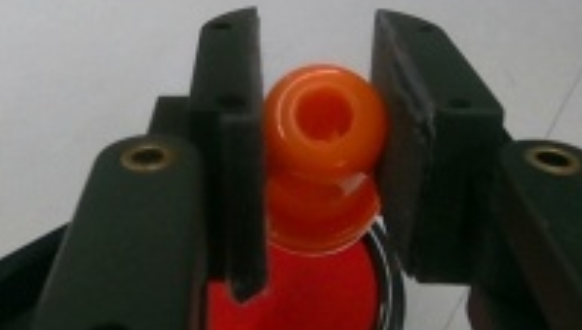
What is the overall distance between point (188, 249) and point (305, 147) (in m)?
0.04

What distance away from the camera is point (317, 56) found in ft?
0.70

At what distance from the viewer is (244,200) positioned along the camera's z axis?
81mm

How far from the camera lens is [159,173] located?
0.235 ft

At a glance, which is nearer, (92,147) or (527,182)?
(527,182)

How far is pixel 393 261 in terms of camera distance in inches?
6.37

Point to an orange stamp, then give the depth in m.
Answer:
(320, 127), 0.101 m

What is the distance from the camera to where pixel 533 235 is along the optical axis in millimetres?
67

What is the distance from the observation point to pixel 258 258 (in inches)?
3.31

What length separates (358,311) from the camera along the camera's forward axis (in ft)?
0.51

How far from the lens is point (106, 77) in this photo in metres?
0.20

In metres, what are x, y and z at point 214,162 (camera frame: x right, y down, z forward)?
(-0.009, 0.000, 0.079)

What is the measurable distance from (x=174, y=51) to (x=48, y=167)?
57mm

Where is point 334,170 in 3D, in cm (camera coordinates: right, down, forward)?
(0.7, 0.1, 9.7)

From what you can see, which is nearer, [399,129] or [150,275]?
[150,275]

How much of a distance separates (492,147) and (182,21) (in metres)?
0.16

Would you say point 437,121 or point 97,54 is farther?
point 97,54
